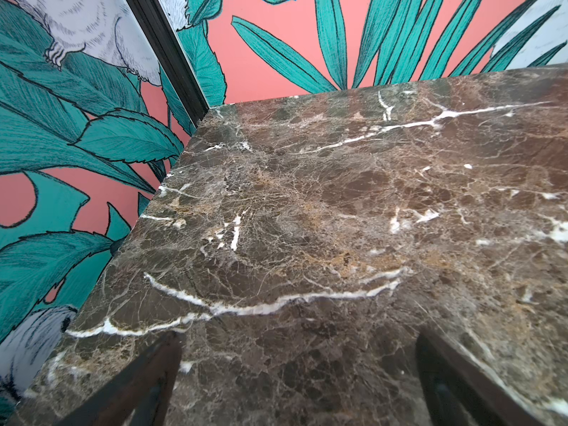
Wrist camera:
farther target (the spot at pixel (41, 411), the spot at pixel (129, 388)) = the spot at pixel (41, 411)
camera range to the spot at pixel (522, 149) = 21.8 centimeters
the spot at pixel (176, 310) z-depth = 20.8 centimeters
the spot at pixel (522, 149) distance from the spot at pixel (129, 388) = 32.8 centimeters
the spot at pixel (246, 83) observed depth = 42.2 centimeters
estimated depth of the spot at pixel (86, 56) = 28.9 centimeters
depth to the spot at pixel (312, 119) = 33.1 centimeters
